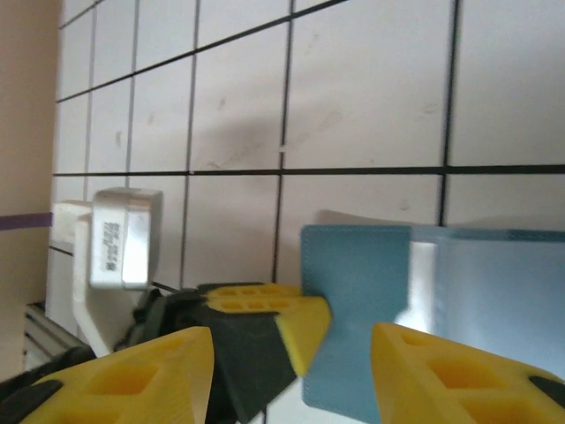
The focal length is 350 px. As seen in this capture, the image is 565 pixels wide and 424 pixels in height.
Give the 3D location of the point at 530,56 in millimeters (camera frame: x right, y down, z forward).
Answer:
(103, -66, 143)

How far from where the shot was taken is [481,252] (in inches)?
6.03

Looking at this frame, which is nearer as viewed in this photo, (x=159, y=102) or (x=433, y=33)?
(x=433, y=33)

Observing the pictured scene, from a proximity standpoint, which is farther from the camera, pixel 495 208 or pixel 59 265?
pixel 59 265

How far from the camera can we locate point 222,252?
0.260 meters

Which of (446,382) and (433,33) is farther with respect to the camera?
(433,33)

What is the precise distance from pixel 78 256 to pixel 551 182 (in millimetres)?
194

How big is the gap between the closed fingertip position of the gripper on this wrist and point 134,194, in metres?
0.096

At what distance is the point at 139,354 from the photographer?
74 mm

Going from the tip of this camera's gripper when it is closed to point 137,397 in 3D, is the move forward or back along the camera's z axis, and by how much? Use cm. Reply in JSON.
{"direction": "back", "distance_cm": 3.4}

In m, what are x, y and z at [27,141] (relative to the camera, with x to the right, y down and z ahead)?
(-0.373, -0.108, 0.506)

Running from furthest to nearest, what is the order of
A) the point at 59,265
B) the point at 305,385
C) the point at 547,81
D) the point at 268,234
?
the point at 59,265, the point at 268,234, the point at 305,385, the point at 547,81

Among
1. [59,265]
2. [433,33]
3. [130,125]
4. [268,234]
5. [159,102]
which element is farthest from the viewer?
[59,265]

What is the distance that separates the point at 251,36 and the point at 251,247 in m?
0.149

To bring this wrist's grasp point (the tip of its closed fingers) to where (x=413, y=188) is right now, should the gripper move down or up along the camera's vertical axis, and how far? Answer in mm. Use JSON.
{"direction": "up", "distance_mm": 48}

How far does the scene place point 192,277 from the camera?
28.3cm

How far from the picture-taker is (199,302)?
17.8 centimetres

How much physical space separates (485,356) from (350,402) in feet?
0.447

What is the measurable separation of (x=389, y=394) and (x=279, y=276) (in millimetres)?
151

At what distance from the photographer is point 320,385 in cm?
19.3

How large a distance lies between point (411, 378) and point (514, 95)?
0.137 metres

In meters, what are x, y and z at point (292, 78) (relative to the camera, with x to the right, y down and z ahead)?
(0.007, -0.087, 0.221)

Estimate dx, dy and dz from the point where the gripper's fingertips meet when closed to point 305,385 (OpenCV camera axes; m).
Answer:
(0.011, 0.062, 0.105)

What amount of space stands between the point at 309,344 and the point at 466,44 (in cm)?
15.9

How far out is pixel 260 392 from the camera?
162 millimetres

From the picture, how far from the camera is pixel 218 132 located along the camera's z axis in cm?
26.5

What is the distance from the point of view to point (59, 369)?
0.155 metres
